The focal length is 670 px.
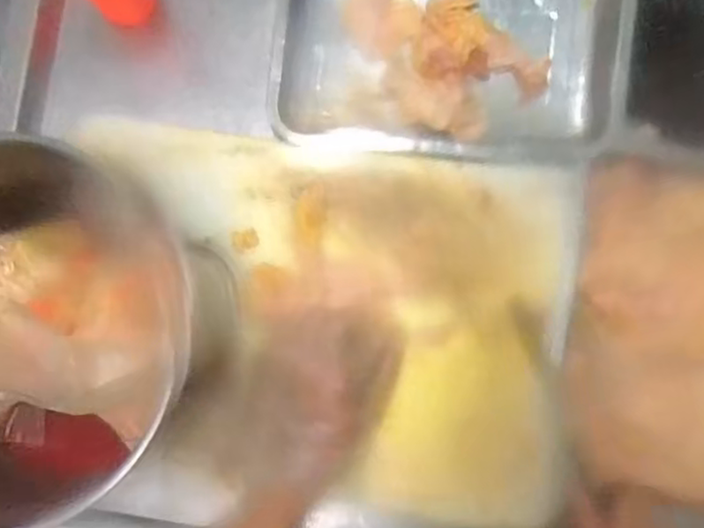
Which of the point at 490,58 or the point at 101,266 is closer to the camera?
the point at 101,266

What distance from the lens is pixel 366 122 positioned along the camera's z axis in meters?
0.61

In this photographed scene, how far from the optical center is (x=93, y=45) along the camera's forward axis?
62.9 centimetres

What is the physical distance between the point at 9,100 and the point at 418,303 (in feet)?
1.36

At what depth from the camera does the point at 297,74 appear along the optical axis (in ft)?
2.02

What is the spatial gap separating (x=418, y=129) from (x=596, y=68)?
16.3cm

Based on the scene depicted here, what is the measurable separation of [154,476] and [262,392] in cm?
12.1

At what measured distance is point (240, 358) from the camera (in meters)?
0.57

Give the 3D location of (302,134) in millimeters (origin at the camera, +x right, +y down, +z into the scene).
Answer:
(-45, -113, 603)

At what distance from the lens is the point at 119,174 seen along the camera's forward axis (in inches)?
21.82

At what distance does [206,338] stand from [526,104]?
0.35m

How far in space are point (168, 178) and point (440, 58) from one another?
261 millimetres

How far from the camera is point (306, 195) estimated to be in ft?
1.94

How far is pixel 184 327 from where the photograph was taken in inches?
22.41

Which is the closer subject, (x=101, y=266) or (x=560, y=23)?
(x=101, y=266)

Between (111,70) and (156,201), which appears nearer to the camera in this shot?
(156,201)

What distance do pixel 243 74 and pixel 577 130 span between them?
0.30 m

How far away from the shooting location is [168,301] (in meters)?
0.57

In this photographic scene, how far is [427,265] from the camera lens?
56.9 centimetres

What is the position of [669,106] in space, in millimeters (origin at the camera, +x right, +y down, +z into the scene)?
(291, -143, 649)

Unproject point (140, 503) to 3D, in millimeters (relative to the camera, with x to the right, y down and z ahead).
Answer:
(-184, 209, 557)
